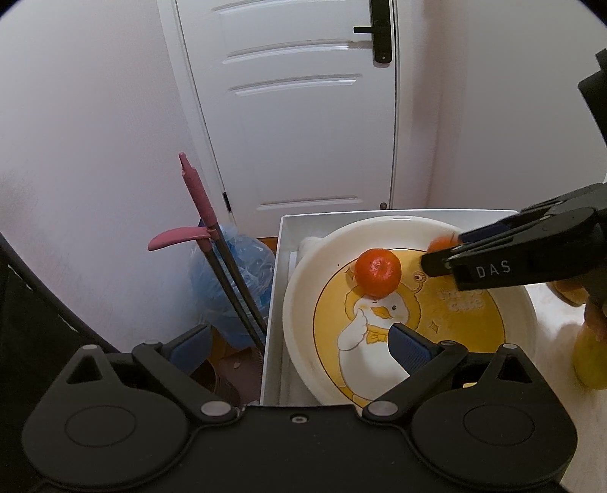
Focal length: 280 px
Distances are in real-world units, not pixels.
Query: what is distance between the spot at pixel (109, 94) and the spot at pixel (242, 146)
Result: Best guess: 627 millimeters.
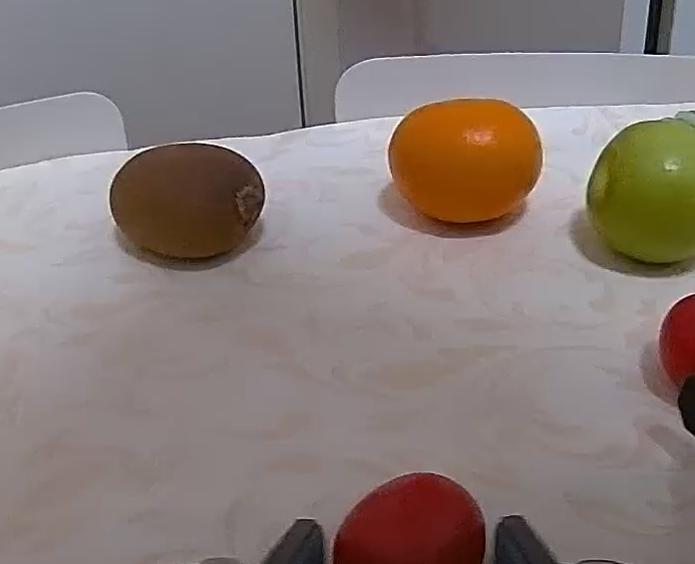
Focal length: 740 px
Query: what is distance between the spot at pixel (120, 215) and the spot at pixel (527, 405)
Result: Best guess: 167 millimeters.
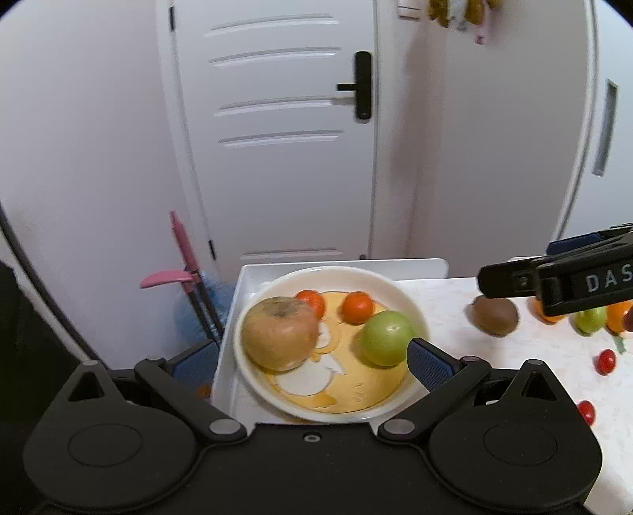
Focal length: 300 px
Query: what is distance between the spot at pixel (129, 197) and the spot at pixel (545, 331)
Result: Best guess: 1052 millimeters.
